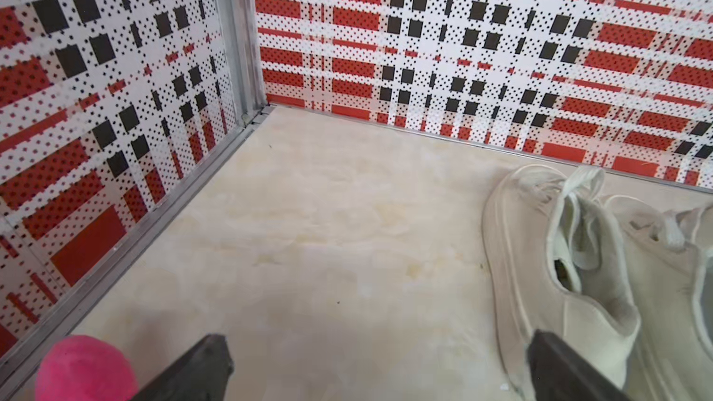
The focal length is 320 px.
How much distance separates the camera from the cream sneaker located at column 549, row 231? [cm] Round it. 24 cm.
How far are the tips of the gripper jaws from the plush toy located at column 84, row 379? [cm] Round it. 16 cm.
From the jaws, how far left or right is the cream sneaker located at column 549, row 231? [cm] Round it. Right 13 cm.
